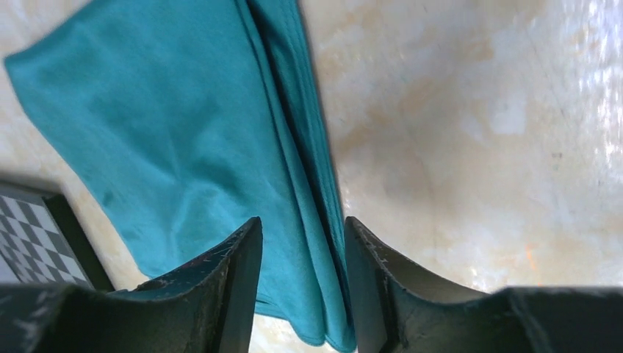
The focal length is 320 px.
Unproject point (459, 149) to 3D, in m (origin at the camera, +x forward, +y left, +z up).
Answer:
(0.132, -0.062, 0.012)

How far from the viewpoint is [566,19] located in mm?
99

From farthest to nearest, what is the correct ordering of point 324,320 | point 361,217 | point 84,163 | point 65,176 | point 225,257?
point 65,176 → point 84,163 → point 324,320 → point 361,217 → point 225,257

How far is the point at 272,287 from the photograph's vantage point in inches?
8.80

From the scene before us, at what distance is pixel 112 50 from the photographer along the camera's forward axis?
0.201m

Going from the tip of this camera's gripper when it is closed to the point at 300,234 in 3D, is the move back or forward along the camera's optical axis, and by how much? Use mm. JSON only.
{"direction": "forward", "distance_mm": 36}

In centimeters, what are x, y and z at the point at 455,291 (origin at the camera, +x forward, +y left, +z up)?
(6.8, -3.1, -2.4)

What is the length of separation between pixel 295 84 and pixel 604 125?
0.388 ft

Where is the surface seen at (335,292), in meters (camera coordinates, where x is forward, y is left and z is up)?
(0.192, -0.014, -0.069)

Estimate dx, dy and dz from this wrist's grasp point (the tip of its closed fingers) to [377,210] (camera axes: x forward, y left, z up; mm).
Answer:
(16, -38, 4)

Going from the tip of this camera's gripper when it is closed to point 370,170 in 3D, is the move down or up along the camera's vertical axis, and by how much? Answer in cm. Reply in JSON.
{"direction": "up", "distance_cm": 2.4}

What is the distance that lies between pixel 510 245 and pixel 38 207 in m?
0.445

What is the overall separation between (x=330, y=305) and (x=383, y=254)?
11.2 centimetres

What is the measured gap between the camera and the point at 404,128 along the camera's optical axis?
139 mm

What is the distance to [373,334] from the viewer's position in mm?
85

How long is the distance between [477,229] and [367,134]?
66 millimetres

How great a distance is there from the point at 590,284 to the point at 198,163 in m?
0.212

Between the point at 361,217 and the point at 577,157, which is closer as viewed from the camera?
the point at 577,157

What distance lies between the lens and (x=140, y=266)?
0.328 meters

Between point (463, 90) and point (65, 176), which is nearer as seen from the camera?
point (463, 90)

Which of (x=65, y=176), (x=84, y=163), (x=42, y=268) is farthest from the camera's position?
(x=42, y=268)

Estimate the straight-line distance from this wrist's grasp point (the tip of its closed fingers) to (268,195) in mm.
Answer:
43

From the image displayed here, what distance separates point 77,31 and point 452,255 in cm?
26.9

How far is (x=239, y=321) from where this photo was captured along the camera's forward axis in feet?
0.323

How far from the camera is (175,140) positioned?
0.211m

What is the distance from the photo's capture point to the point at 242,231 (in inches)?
4.73
